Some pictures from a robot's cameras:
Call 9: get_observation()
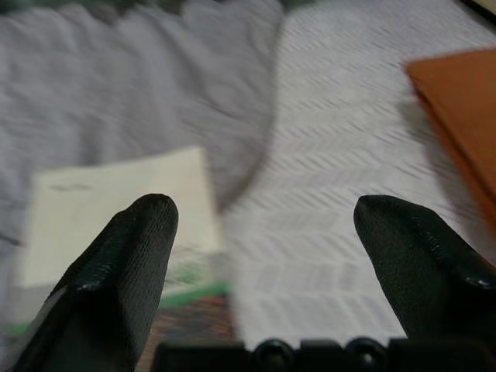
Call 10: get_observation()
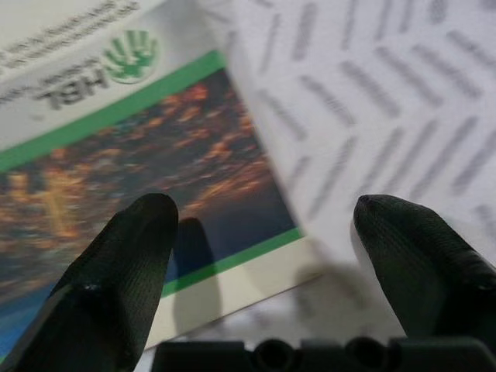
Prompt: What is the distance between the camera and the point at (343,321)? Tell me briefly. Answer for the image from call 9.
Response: 0.305 meters, roughly.

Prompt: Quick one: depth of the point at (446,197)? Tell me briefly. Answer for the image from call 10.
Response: It's roughly 0.117 meters from the lens.

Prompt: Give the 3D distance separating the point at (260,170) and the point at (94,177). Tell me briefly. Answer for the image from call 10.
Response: Around 0.072 meters.

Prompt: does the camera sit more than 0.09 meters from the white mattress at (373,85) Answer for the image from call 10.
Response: Yes

